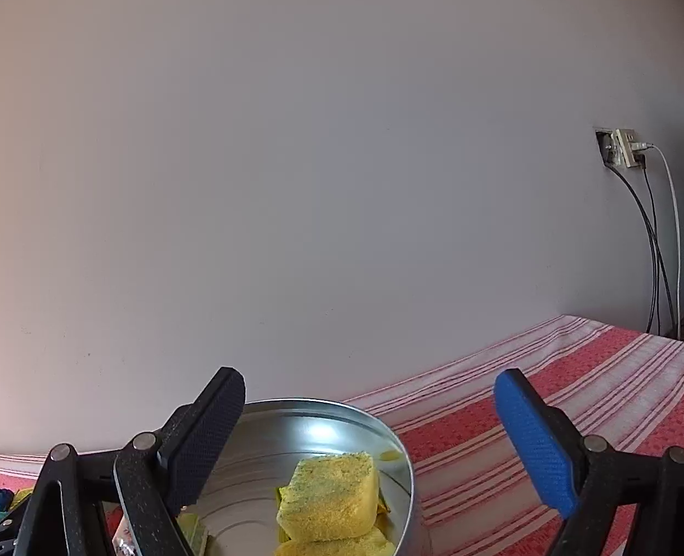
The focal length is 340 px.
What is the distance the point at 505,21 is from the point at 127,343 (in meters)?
0.76

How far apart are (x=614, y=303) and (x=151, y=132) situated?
0.81 metres

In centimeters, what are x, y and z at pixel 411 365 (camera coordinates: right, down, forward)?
(8.7, 11.1, 41.3)

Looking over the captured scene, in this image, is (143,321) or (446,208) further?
(446,208)

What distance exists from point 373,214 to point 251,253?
14.9 cm

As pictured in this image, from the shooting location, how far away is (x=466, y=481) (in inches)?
8.19

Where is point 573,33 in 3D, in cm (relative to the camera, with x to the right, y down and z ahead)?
(47.7, -52.5, 44.0)

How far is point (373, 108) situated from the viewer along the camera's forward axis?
0.38m

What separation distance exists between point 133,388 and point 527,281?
56.2cm

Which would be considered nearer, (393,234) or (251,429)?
(251,429)

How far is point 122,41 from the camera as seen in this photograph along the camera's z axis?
313 millimetres

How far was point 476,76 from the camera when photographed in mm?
405

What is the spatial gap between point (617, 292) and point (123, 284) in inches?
31.85

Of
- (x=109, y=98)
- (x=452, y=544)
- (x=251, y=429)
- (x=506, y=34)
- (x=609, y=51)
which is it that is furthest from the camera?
(x=609, y=51)

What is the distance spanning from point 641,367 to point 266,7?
0.64 meters

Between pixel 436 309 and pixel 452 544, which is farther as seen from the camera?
pixel 436 309

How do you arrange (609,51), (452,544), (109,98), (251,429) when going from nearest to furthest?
1. (452,544)
2. (251,429)
3. (109,98)
4. (609,51)

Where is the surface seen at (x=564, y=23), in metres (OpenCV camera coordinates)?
(0.454, -0.541, 0.435)

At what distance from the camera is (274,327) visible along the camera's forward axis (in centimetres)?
37.9

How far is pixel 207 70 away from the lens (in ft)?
1.12

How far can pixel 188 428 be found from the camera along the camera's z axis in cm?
7.7

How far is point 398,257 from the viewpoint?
401 millimetres

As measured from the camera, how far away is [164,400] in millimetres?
358
